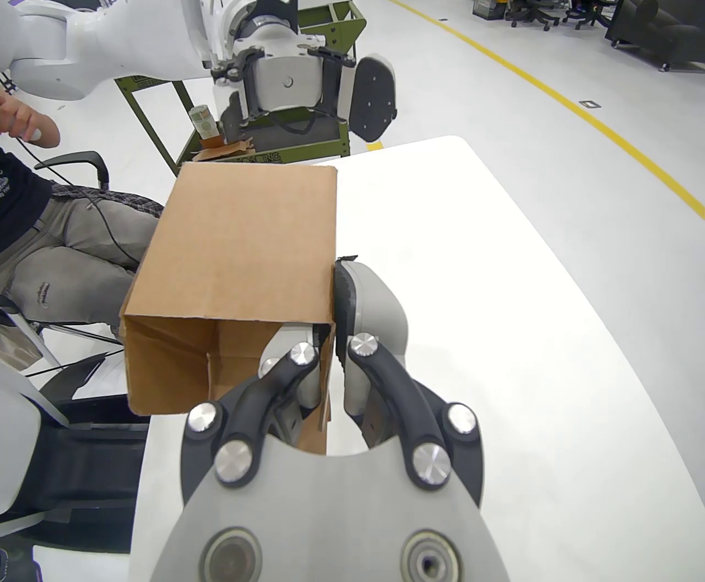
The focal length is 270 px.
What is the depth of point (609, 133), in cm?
139.6
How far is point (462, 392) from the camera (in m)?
0.296
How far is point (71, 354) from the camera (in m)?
1.014
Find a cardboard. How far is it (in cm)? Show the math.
Pixel: (240, 255)
Endpoints: (132, 287), (332, 293)
Size in the image = √((332 - 132)² + (293 - 287)²) = 200 px
Real size ≈ 7.8 cm
Depth = focal length × real size / size in the image = 270 × 7.8 / 200 = 10.5 cm
